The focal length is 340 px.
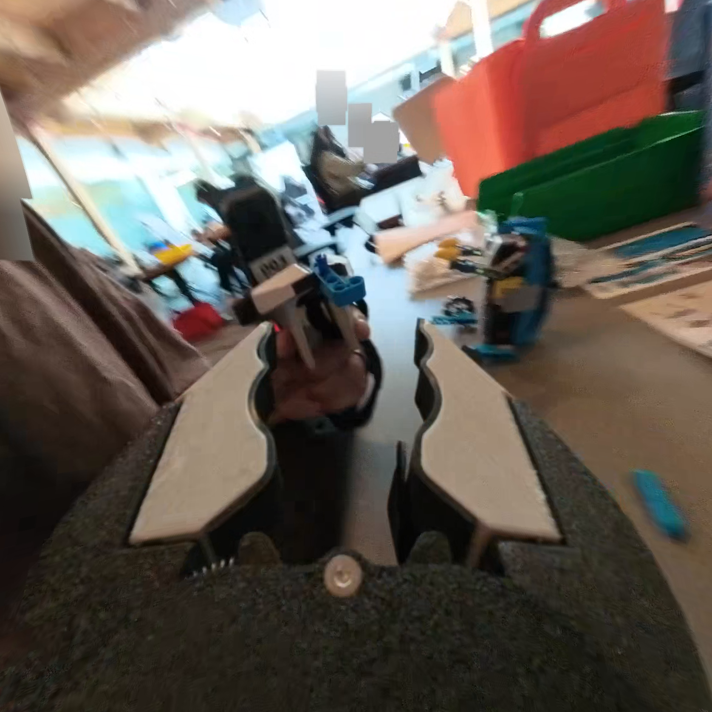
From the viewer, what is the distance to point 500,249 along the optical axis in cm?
30.5

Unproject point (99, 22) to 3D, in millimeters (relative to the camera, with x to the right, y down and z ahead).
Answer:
(-3033, -3939, 3979)

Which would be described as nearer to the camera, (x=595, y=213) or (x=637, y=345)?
(x=637, y=345)

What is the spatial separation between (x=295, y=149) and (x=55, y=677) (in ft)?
18.904

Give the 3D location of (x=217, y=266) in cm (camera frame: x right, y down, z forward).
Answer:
(-145.1, -94.6, 355.5)

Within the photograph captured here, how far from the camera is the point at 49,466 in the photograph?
0.236 m

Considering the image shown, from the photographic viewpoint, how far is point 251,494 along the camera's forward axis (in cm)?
6.7

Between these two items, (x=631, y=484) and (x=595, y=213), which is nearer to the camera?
(x=631, y=484)

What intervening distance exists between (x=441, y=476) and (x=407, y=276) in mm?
623

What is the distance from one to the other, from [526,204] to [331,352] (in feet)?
1.323

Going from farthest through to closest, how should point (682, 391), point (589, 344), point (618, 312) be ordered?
point (618, 312) > point (589, 344) > point (682, 391)

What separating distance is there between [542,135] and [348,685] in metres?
0.797

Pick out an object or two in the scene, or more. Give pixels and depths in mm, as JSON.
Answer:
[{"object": "blue brick model", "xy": [513, 289], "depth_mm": 316}]

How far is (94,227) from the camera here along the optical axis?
4.884 metres

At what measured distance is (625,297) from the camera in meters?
0.376

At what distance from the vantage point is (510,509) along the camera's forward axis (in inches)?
2.57

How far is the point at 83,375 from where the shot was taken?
0.263 meters

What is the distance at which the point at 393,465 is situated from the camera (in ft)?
0.956
